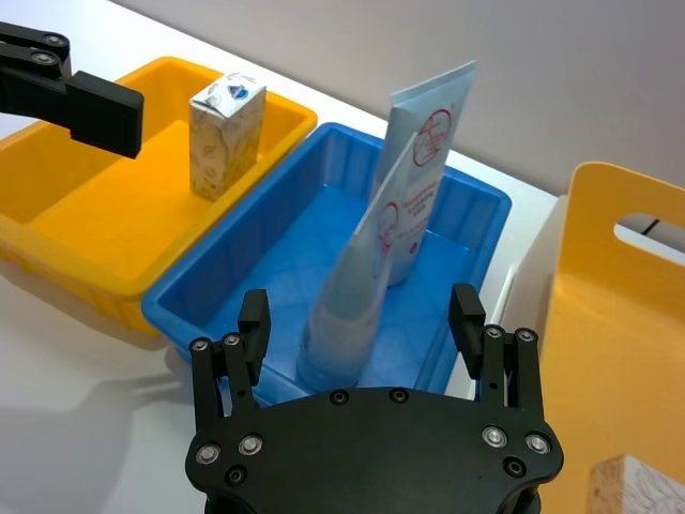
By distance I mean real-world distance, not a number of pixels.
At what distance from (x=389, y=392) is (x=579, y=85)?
374 millimetres

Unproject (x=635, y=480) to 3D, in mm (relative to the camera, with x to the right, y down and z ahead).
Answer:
(173, 134, 248)

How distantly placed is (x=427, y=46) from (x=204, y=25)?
0.314 meters

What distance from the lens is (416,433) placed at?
11.0cm

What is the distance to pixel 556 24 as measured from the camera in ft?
1.152

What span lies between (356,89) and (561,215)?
1.040ft

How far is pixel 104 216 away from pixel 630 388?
1.476ft

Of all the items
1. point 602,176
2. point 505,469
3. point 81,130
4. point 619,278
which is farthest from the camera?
point 619,278

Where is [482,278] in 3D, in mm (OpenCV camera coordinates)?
(95, 17, 290)

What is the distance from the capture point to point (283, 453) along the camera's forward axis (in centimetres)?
10.6

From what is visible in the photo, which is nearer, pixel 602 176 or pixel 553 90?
pixel 602 176

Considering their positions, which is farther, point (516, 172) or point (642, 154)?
point (516, 172)

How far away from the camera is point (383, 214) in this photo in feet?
0.591

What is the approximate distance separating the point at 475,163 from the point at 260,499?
0.451 meters

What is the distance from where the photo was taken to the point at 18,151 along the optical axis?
12.25 inches

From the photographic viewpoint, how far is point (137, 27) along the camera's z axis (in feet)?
1.855

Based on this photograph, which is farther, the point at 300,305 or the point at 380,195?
the point at 300,305

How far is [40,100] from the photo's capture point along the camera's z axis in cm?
12.1

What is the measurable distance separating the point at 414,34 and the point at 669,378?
0.383 metres

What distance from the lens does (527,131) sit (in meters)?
0.430

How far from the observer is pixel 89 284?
0.804 ft

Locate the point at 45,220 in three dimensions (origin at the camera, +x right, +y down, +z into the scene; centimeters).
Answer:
(-24.7, -2.9, 34.4)

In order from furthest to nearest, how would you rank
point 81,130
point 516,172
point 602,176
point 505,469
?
1. point 516,172
2. point 602,176
3. point 81,130
4. point 505,469
